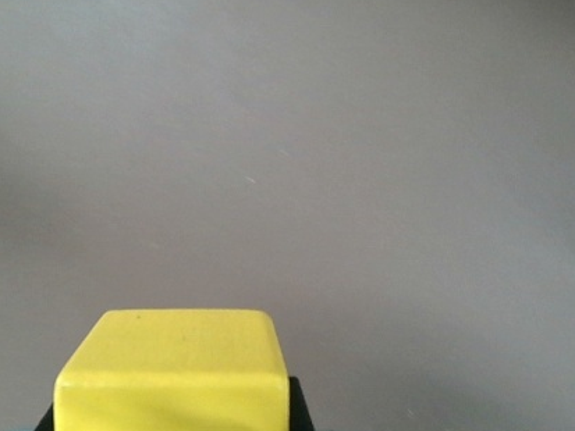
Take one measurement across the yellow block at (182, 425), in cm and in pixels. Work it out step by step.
Physical size ≈ 4.9 cm
Edge pixels: (54, 425), (287, 425)
Size in pixels = 287 − 54 = 233 px
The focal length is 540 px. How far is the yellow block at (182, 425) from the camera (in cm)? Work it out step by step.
Depth = focal length × physical size ÷ size in pixels = 540 × 4.9 ÷ 233 = 11.4 cm
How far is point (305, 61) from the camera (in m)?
0.417
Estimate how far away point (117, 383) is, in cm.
11.2
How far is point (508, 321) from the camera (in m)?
0.413
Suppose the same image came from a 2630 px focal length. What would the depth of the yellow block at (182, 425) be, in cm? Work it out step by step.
Depth = focal length × physical size ÷ size in pixels = 2630 × 4.9 ÷ 233 = 55.3 cm
